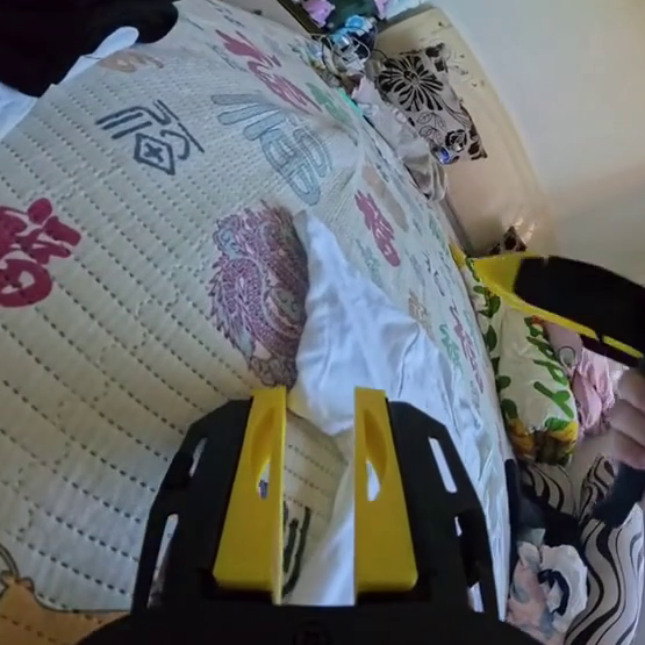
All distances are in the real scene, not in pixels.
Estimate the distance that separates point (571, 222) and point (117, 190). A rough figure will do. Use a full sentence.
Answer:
Taking depth into account, point (571, 222) and point (117, 190) are 2.41 meters apart.
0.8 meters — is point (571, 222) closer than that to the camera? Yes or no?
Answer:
No
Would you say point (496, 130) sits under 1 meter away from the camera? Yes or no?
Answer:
No
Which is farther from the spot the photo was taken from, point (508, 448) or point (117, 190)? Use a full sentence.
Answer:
Of point (508, 448) and point (117, 190), the more remote from the camera is point (508, 448).
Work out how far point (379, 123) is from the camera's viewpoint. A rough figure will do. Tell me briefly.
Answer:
Point (379, 123) has a depth from the camera of 1.05 meters.
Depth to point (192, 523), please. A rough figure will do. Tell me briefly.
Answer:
Point (192, 523) is at a depth of 0.06 meters.
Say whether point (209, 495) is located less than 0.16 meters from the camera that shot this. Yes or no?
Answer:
Yes
